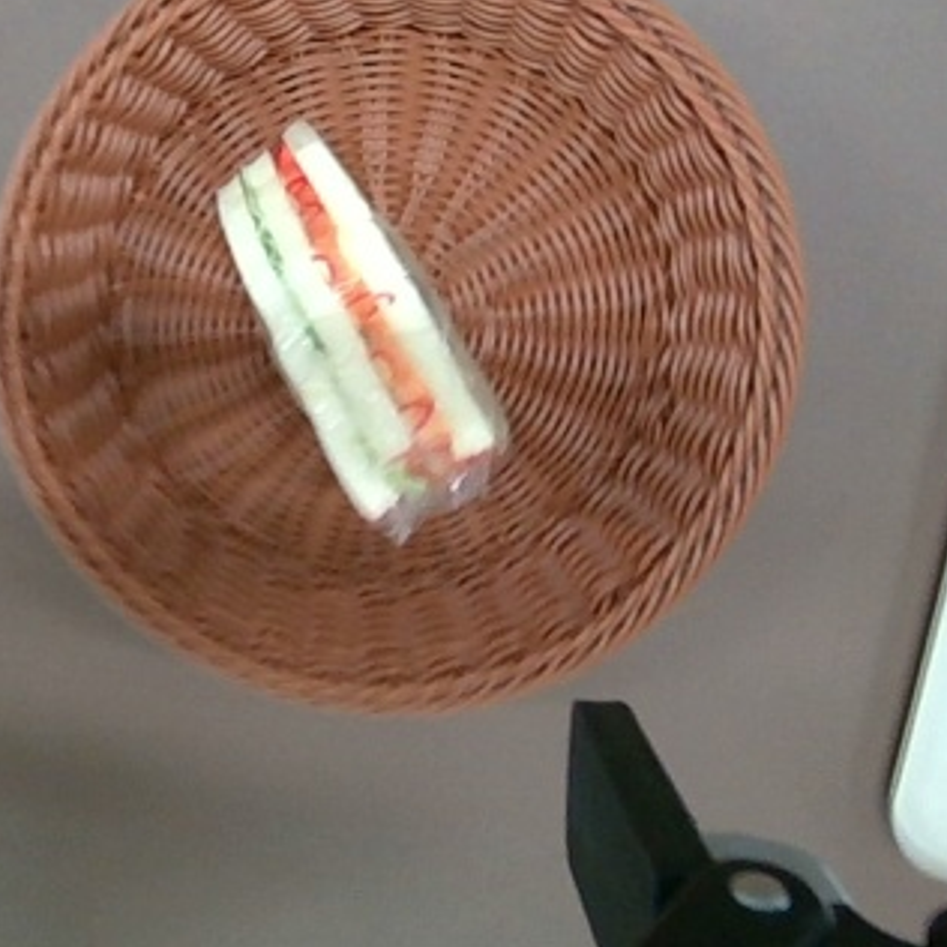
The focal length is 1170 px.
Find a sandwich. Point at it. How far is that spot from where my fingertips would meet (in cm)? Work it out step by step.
Where the fingertips would meet: at (236, 717), depth ≈ 16.3 cm
Sandwich: at (355, 331), depth ≈ 37.0 cm
Ahead = object depth - fingertip depth = 37.0 - 16.3 = 20.7 cm
Right of the fingertips ≈ 2.2 cm
Down from the fingertips ≈ -5.7 cm
Straight-line distance = √(ahead² + right² + down²) = √(20.7² + 2.2² + (-5.7)²) = 21.6 cm
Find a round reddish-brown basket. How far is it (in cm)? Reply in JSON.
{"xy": [645, 151], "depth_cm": 43.5}
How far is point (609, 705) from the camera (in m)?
0.14
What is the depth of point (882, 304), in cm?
46.4
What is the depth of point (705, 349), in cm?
43.8
